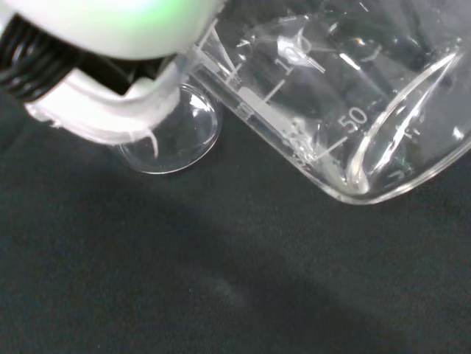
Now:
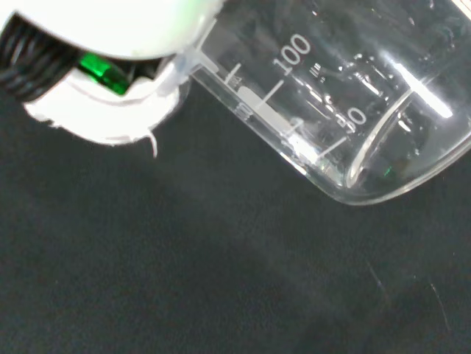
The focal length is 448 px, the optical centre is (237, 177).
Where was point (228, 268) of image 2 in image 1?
[295, 313]
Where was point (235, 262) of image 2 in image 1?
[304, 305]
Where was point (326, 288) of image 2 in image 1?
[432, 325]
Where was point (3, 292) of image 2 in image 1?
out of view
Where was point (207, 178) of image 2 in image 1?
[255, 212]
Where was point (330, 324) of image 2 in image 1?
out of view
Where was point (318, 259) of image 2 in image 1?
[412, 288]
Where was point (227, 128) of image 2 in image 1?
[270, 157]
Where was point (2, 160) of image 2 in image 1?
[49, 229]
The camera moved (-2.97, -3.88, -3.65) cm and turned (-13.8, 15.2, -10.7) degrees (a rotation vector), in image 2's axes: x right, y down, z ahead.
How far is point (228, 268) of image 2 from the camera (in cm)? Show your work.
Same point in image 1: (295, 313)
Lens distortion: small
Without the rotation = (295, 313) rotated by (13.8, -15.2, 10.7) degrees = (160, 199)
Shift in y = 199 - 268 = -69 px
Pixels from centre = 199 - 177 = 22 px
Depth = (focal length * move down - pixels from centre * move ahead) / shift = (448 * (-3.88) - 22 * (-3.65)) / (-69) = (-1738.24 - (-80.3)) / (-69) = -1657.94 / (-69) = 24.0 cm
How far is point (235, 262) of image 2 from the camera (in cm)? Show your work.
Same point in image 1: (304, 305)
Lens distortion: small
Without the rotation = (304, 305) rotated by (13.8, -15.2, 10.7) degrees = (170, 193)
Shift in y = 193 - 262 = -69 px
Pixels from centre = 193 - 177 = 16 px
Depth = (focal length * move down - pixels from centre * move ahead) / shift = (448 * (-3.88) - 16 * (-3.65)) / (-69) = (-1738.24 - (-58.4)) / (-69) = -1679.84 / (-69) = 24.3 cm
